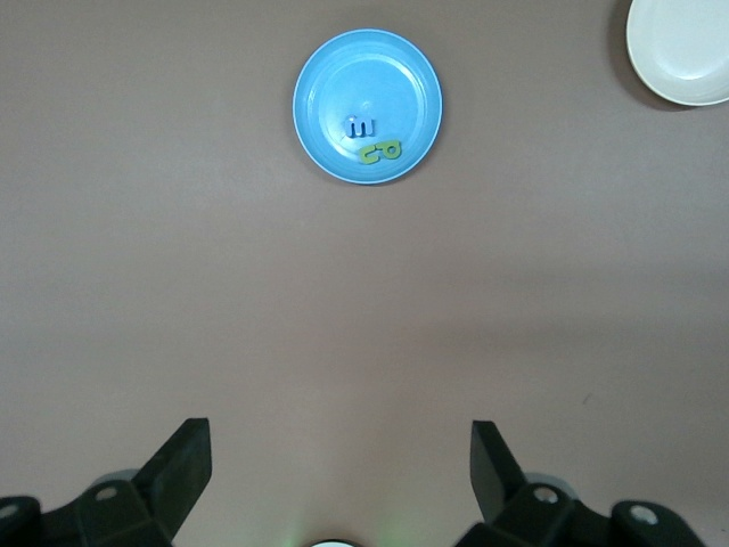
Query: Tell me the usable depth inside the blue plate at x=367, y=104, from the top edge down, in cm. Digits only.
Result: 1.7
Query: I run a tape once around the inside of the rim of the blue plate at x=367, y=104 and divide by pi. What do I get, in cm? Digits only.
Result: 18.5
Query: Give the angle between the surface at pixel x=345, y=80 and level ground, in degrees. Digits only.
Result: 4
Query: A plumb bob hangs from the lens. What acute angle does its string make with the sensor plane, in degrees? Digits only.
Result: 82
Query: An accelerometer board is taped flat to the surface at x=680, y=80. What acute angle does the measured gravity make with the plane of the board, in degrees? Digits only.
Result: 80
